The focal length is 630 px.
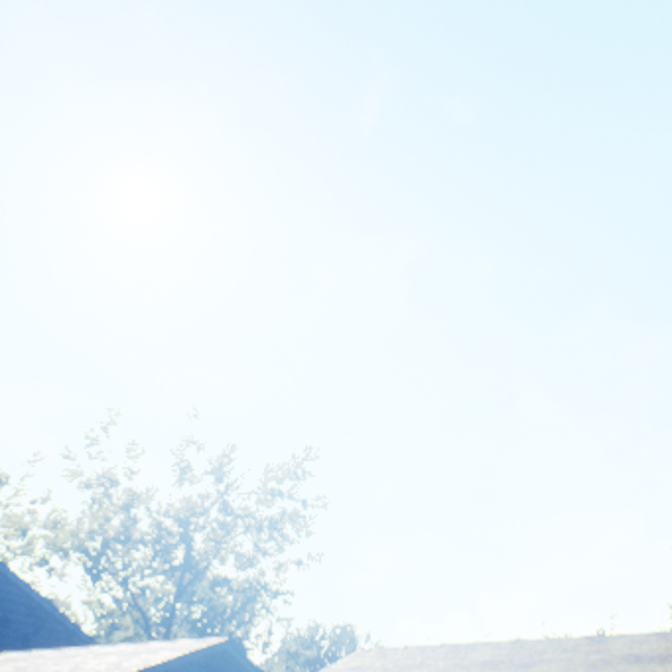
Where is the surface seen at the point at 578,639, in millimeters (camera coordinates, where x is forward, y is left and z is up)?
(12876, -5198, -6565)

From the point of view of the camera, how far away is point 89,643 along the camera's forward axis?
73.8 ft

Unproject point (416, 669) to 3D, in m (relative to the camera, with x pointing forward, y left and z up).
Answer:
(12.04, -1.63, -6.73)

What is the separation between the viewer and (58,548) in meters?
37.3

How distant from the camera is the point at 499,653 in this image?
41.1 feet

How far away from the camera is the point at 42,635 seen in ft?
70.2

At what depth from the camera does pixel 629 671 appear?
9.94 metres

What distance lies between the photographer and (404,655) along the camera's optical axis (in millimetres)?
13545

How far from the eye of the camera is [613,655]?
11125 mm

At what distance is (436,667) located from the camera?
12.0m

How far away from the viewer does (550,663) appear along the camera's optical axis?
11.1 metres
